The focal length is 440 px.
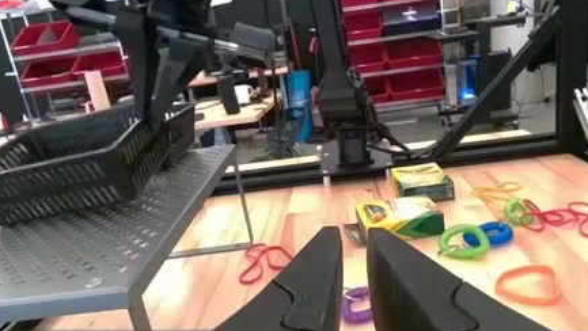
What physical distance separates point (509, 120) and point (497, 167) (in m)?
3.417

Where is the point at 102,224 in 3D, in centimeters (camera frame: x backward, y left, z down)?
(-34.4, 14.7, 4.6)

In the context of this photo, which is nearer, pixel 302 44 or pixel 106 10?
pixel 106 10

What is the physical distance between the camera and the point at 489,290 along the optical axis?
0.404m

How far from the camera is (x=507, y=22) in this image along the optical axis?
3441 mm

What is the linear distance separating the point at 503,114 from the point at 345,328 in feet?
12.824

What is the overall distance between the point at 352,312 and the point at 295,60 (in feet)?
11.521

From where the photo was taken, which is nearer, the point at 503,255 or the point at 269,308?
the point at 269,308

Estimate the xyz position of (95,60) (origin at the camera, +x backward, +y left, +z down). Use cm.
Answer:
(-423.5, 186.0, -98.9)

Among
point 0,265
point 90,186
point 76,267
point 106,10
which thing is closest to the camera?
point 76,267

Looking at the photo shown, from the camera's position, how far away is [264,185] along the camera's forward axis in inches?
31.30

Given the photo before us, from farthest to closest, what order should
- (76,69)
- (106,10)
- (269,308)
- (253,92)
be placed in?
(76,69), (253,92), (106,10), (269,308)

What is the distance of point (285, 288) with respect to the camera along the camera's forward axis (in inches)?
2.85

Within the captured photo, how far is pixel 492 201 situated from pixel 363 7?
347.5cm

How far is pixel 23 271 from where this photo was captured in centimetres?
28.4

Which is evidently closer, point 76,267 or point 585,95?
point 76,267

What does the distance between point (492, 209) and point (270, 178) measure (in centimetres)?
38.2

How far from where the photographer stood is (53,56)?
4.260m

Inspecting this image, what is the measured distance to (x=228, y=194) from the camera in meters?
0.794

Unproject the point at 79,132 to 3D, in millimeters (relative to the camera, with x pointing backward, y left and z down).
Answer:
(-462, 220, -34)

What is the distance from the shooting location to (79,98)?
393.9cm

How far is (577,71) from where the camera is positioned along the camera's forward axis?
26.75 inches

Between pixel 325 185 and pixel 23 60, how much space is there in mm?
4543
